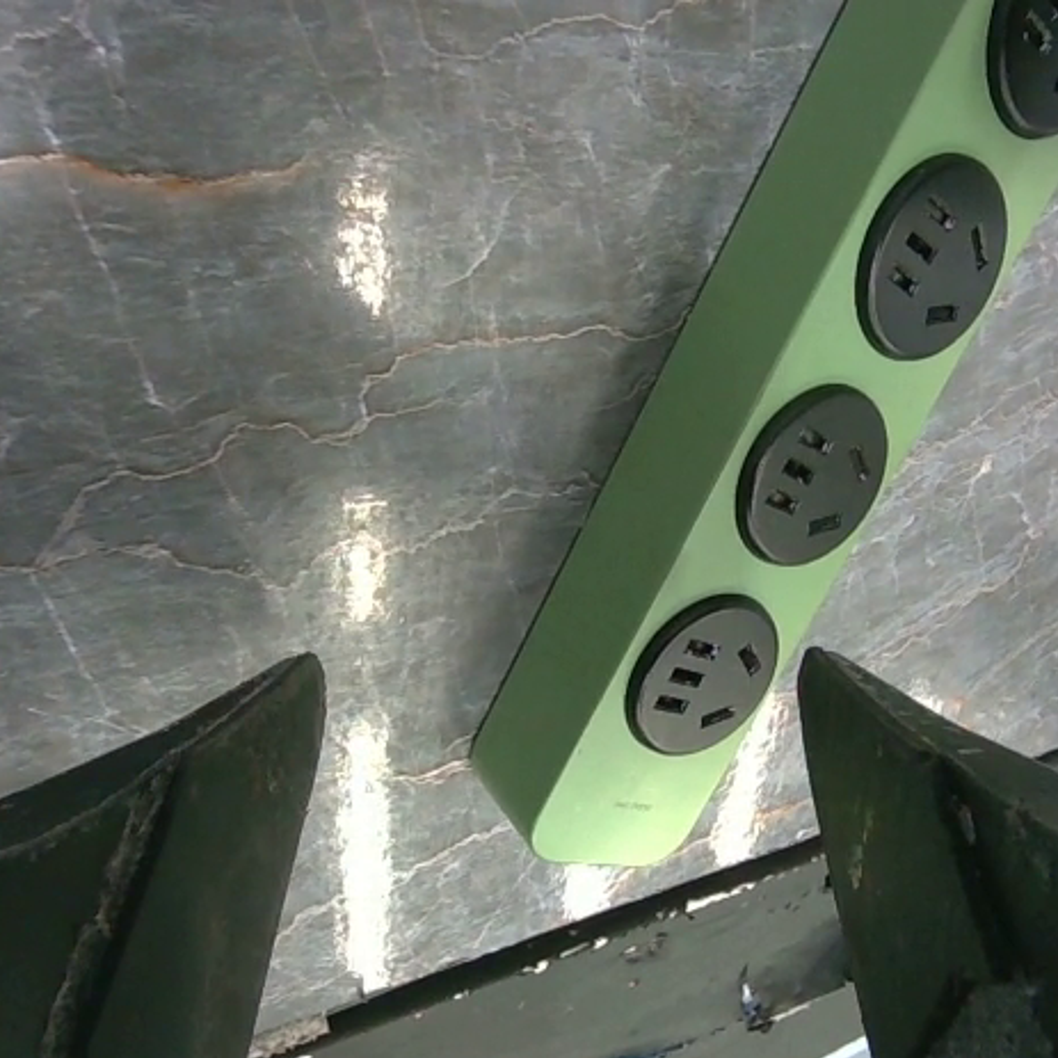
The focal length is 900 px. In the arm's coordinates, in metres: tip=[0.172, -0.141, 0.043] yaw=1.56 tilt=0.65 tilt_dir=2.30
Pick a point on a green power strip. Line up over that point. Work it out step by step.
Green power strip: at (892, 101)
Where the gripper would land: (468, 574)
Gap right in the picture ≈ 0.071 m
Gap up in the picture ≈ 0.084 m
Picture right, in the arm's axes = (cos(yaw), sin(yaw)) = (cos(1.56), sin(1.56)) = (0.011, 1.000)
Picture up, in the arm's axes = (-sin(yaw), cos(yaw)) = (-1.000, 0.011)
Move = gap right × picture right + gap up × picture up = 0.071 × (0.011, 1.000) + 0.084 × (-1.000, 0.011) = (-0.083, 0.072) m
Target = tip + move = (0.172, -0.141) + (-0.083, 0.072) = (0.089, -0.069) m
Length of the move = √((-0.083)² + 0.072²) = 0.110 m
Already lined up (within 0.02 m)? 0.110 ≥ 0.02, so no
